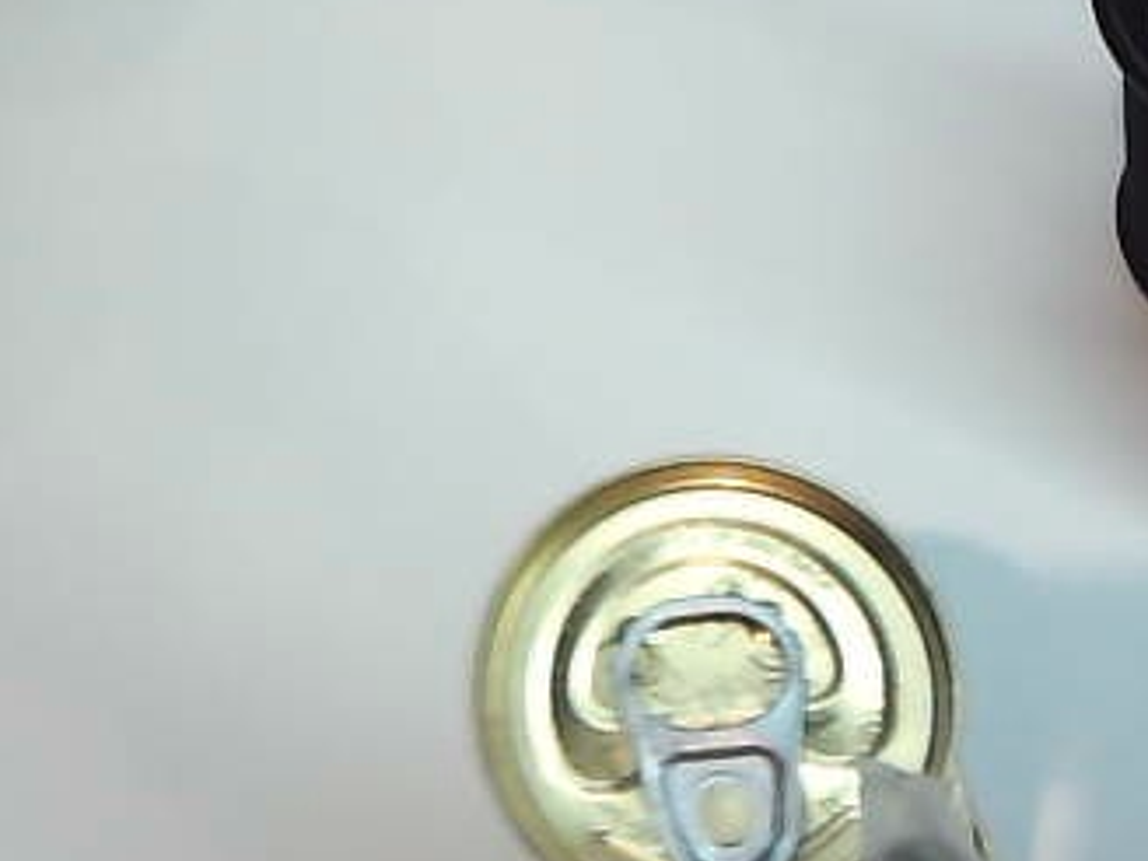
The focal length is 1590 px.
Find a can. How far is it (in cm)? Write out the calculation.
Pixel: (708, 642)
Edges: (477, 665), (859, 780)
Span in the image = √((859 − 477)² + (780 − 665)²) = 399 px
True span ≈ 4.6 cm
Depth = focal length × true span ÷ span in the image = 1590 × 4.6 ÷ 399 = 18.3 cm
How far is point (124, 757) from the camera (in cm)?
41.1
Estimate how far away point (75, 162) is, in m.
0.524
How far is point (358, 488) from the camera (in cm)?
42.3
